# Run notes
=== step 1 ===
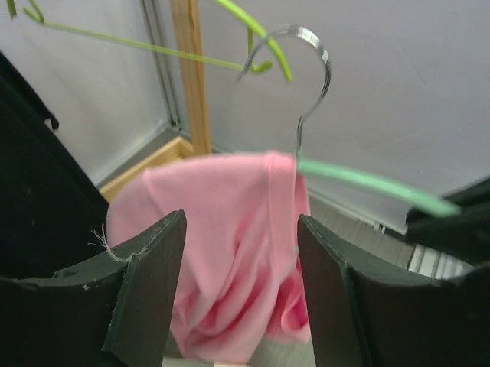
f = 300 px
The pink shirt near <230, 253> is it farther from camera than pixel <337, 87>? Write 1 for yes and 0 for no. 0
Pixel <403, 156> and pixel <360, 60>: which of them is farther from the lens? Pixel <403, 156>
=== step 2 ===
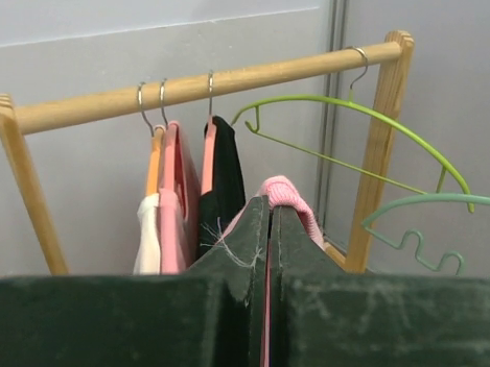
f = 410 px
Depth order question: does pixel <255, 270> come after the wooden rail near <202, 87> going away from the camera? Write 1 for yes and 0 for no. 0
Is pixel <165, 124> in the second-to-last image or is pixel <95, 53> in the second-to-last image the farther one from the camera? Pixel <165, 124> in the second-to-last image
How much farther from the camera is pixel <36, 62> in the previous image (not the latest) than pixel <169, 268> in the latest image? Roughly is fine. 16 centimeters
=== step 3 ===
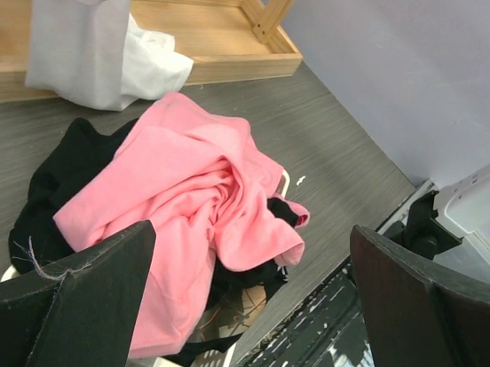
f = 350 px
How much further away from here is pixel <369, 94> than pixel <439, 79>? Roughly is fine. 12 centimeters
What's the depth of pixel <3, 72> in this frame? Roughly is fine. 43 centimeters
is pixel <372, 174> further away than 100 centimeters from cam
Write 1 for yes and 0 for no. 0
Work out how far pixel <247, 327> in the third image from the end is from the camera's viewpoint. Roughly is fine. 34 centimeters
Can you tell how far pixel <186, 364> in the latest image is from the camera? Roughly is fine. 35 centimeters
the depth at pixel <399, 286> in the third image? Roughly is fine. 10 centimeters
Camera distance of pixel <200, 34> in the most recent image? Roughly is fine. 72 centimeters
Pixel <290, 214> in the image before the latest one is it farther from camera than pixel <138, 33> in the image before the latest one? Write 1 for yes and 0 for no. 0
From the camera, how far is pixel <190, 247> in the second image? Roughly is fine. 44 centimeters
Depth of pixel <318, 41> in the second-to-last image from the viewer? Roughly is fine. 87 centimeters
